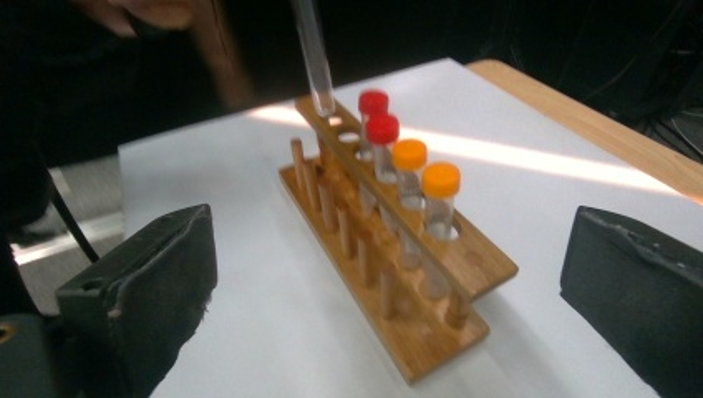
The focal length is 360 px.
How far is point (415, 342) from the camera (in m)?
0.242
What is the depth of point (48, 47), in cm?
26.7
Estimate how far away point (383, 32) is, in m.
1.327
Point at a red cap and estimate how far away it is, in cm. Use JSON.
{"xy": [382, 125], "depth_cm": 22.1}
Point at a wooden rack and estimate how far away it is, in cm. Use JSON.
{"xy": [425, 327], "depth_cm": 24.9}
